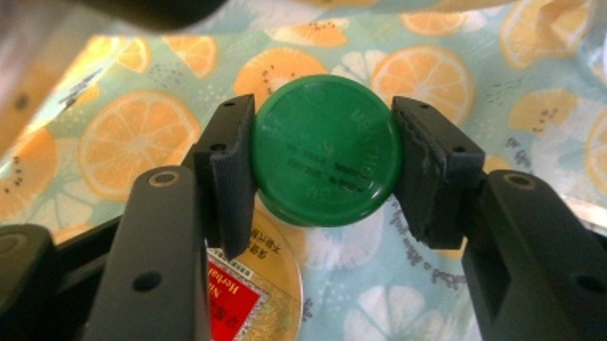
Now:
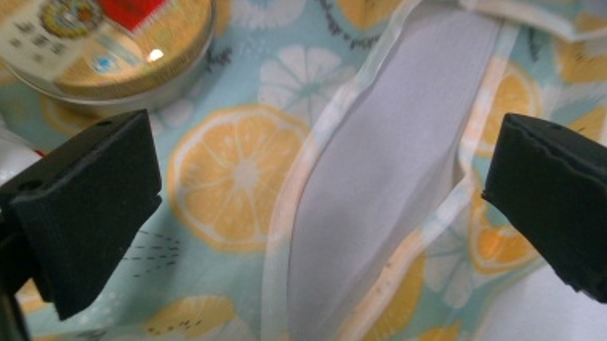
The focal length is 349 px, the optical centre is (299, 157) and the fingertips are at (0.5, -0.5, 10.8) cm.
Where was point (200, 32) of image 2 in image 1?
[294, 335]
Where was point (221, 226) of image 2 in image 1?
out of view
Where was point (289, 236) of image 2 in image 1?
out of view
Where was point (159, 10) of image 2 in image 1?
[251, 314]
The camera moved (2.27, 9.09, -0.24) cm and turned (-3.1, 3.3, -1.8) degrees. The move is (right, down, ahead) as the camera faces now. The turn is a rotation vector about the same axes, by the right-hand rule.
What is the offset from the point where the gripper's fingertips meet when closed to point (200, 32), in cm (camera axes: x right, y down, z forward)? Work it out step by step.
Match in image 1: (294, 335)
Lens distortion: small
With the camera's turn undone = (294, 335) rotated by (3.1, -3.3, 1.8) degrees = (269, 312)
Shift in y = 312 - 32 = 280 px
Pixels from centre = 312 - 157 = 155 px
Depth = (focal length × move down - pixels from centre × move ahead) / shift = (349 × 9.09 - 155 × (-0.24)) / 280 = (3172.41 - (-37.2)) / 280 = 3209.61 / 280 = 11.5 cm
Right of the camera = (x - centre x) × depth / focal length = (200 - 299) × 11.5 / 349 = -3.3 cm
Down from the camera = (y - centre y) × depth / focal length = (32 - 157) × 11.5 / 349 = -4.1 cm
From the fingertips = (right, down, depth) - fingertips = (-3.3, -4.1, 11.5) - (0.5, -0.5, 10.8) = (-3.8, -3.6, 0.7) cm
Is that point where the fingertips would close? no
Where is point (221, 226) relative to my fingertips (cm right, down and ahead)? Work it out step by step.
Match in image 1: out of view, so can't triangulate
Estimated depth ≈ 11.5 cm
Right of the camera = (x - centre x) × depth / focal length = (221 - 299) × 11.5 / 349 = -2.6 cm
Down from the camera = (y - centre y) × depth / focal length = (226 - 157) × 11.5 / 349 = 2.3 cm
From the fingertips = (right, down, depth) - fingertips = (-2.6, 2.3, 11.5) - (0.5, -0.5, 10.8) = (-3.1, 2.8, 0.7) cm
Is that point where the fingertips would close? no
